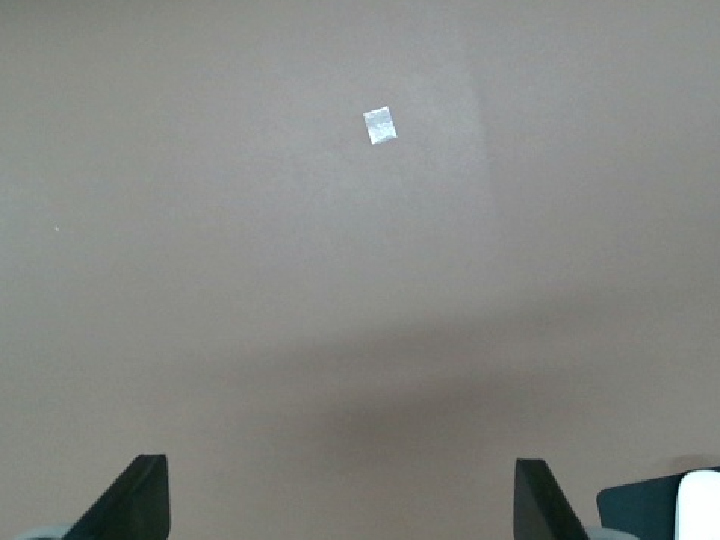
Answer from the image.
<question>Find the depth of the white mouse near column 708, row 524.
(A) 532 millimetres
(B) 1000 millimetres</question>
<answer>(A) 532 millimetres</answer>
<question>From the camera, how far is the spot at pixel column 306, row 309?
(A) 1129 millimetres
(B) 4664 millimetres
(C) 555 millimetres
(D) 2294 millimetres</question>
<answer>(C) 555 millimetres</answer>
<question>Tell me if the spot at pixel column 466, row 322 is beyond 320 millimetres from the camera.
(A) No
(B) Yes</question>
<answer>(B) Yes</answer>
<question>At what distance from the camera does the spot at pixel column 412, row 31 appear?
(A) 522 millimetres
(B) 840 millimetres
(C) 325 millimetres</question>
<answer>(A) 522 millimetres</answer>
<question>How far from the white mouse near column 708, row 524 is the spot at pixel column 52, row 21?
(A) 96 millimetres
(B) 765 millimetres
(C) 383 millimetres
(D) 192 millimetres</question>
<answer>(B) 765 millimetres</answer>
<question>What's the length of the vector from the spot at pixel column 188, row 52 to the spot at pixel column 141, row 58?
(A) 45 millimetres
(B) 26 millimetres
(C) 15 millimetres</question>
<answer>(A) 45 millimetres</answer>
<question>Between the spot at pixel column 306, row 309 and the spot at pixel column 412, row 31, how far is it?
(A) 70 millimetres
(B) 138 millimetres
(C) 274 millimetres
(D) 35 millimetres</question>
<answer>(C) 274 millimetres</answer>
<question>How far back from the lens is the spot at pixel column 52, row 21?
(A) 2221 millimetres
(B) 545 millimetres
(C) 1100 millimetres
(D) 4484 millimetres</question>
<answer>(B) 545 millimetres</answer>
